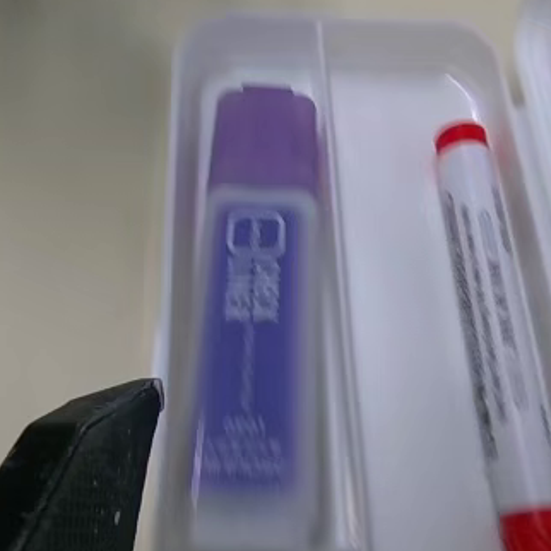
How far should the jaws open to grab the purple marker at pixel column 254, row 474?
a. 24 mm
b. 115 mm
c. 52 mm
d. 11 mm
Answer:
a
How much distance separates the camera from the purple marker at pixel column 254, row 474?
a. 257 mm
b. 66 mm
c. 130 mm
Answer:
c
